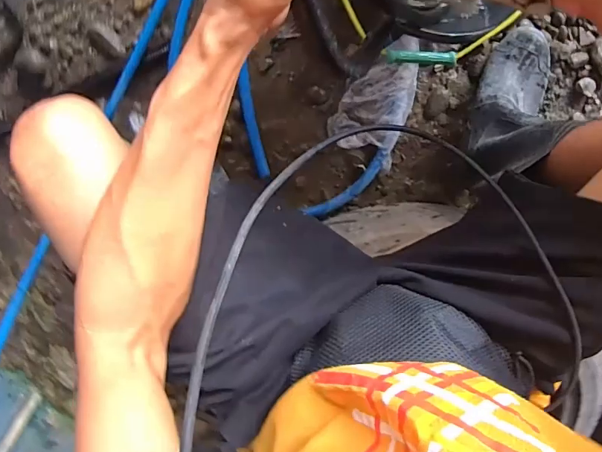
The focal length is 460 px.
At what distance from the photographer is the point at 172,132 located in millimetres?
270

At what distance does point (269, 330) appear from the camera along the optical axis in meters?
0.378

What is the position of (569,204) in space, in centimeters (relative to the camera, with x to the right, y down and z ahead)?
(24.2, -1.4, 36.5)

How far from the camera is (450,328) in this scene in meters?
0.362

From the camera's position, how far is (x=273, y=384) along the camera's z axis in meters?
0.394

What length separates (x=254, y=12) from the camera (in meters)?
0.251

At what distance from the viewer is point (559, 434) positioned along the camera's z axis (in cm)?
23.8

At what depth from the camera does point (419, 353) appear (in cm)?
35.1

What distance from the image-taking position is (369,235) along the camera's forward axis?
601mm

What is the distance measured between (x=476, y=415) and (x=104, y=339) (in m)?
0.234

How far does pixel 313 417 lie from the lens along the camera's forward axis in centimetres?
33.3

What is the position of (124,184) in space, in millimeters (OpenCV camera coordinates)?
(-115, -23, 278)

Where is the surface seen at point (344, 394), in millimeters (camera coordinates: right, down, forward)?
(26, 119, 307)

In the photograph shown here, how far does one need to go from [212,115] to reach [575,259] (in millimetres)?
312
